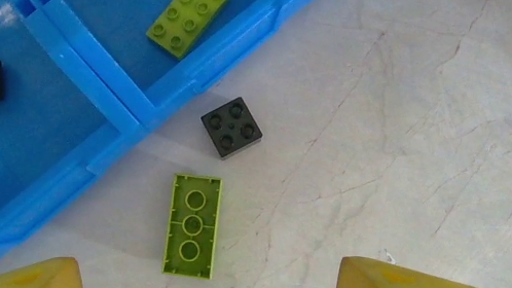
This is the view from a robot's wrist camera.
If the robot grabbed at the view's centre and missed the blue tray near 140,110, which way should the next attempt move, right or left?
left
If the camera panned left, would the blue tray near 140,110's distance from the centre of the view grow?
no
